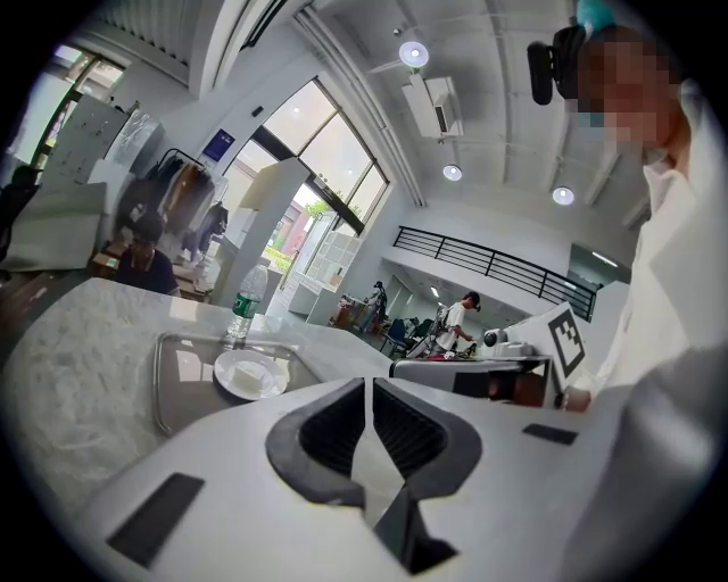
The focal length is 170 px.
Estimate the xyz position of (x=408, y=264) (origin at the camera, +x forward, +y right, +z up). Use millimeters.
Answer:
(5005, 1271, 841)

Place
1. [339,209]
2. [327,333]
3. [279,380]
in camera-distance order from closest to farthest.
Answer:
1. [279,380]
2. [327,333]
3. [339,209]

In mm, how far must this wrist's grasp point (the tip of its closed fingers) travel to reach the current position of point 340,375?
464

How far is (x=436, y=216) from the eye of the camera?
5.166m

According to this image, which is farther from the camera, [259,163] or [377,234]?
[377,234]

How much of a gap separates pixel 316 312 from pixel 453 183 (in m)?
6.178

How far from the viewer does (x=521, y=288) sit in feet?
11.456

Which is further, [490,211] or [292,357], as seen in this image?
[490,211]

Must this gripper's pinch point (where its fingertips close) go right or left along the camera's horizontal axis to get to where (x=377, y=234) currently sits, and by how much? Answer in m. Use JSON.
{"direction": "right", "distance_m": 0.308}

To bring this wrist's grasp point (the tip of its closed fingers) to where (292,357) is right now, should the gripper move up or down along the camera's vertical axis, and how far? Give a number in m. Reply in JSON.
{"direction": "down", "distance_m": 0.141}

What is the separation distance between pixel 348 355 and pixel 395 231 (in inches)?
216.51

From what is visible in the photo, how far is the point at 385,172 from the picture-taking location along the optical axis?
455.3 cm

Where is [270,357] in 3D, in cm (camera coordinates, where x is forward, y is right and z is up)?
(40.4, -25.6, -17.4)

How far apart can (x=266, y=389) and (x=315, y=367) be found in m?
0.194

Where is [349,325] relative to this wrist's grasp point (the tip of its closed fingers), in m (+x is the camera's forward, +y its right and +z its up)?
(4.247, -0.440, -0.813)

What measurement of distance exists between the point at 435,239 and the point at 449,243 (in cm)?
49.2

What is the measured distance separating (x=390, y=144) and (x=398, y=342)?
488.8 centimetres

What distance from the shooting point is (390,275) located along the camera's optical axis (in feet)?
20.631

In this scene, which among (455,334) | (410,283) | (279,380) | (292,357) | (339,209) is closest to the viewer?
(279,380)

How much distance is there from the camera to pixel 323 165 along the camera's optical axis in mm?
3265

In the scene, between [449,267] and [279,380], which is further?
[449,267]

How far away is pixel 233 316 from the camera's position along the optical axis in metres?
0.383

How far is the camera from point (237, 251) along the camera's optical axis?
141.9 centimetres

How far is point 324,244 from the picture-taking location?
3.583 metres

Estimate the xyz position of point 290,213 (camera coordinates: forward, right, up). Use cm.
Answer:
(350.6, -172.5, 180.6)

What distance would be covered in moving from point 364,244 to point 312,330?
2.790 m

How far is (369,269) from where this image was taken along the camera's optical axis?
524.5cm
